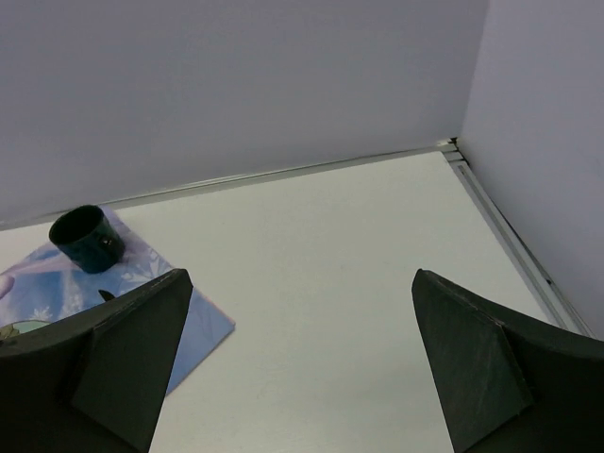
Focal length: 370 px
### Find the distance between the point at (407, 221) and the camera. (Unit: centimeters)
62.1 cm

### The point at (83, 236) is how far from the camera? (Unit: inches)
25.1 in

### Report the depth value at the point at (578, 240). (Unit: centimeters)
48.4 cm

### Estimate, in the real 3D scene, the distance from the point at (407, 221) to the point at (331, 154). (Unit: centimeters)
22.5 cm

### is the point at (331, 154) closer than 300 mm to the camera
no

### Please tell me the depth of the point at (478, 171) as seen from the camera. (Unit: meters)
0.710 m

